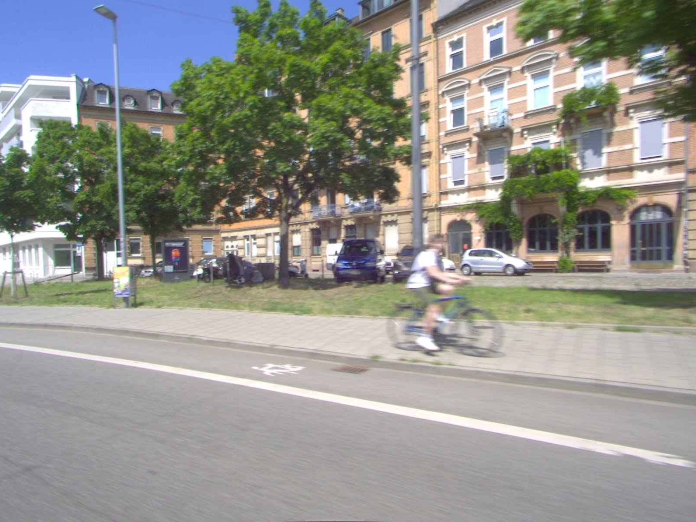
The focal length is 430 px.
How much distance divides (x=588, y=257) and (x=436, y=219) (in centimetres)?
951

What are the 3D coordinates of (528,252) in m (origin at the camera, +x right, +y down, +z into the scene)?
(10.82, -0.47, 26.12)

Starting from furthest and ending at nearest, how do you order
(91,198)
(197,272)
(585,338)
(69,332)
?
(91,198)
(197,272)
(69,332)
(585,338)

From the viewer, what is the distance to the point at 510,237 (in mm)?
31545

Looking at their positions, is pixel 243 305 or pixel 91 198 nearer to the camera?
pixel 243 305

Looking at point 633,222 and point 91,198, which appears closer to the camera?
point 633,222

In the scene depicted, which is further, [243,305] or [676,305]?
[243,305]

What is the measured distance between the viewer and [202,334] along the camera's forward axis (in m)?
8.66

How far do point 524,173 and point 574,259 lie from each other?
560 centimetres

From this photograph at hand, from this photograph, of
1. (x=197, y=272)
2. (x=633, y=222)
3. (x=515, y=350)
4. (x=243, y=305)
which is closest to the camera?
(x=515, y=350)

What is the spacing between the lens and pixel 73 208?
26.8m

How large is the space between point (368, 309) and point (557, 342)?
15.0ft

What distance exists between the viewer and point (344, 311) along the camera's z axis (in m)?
10.7

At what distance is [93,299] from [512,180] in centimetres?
2211

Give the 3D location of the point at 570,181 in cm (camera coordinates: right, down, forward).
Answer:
(1193, -409, 2343)

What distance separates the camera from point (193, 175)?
15707 mm

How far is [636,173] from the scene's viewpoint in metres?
22.4

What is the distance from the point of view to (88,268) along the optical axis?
41.6 metres

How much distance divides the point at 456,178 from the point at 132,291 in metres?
21.9

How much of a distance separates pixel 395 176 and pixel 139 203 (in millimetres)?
14523

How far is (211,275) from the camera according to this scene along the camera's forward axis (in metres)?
22.1

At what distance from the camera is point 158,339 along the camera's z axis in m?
8.86

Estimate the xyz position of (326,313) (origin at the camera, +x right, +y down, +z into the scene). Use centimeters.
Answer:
(-56, 126, 1055)
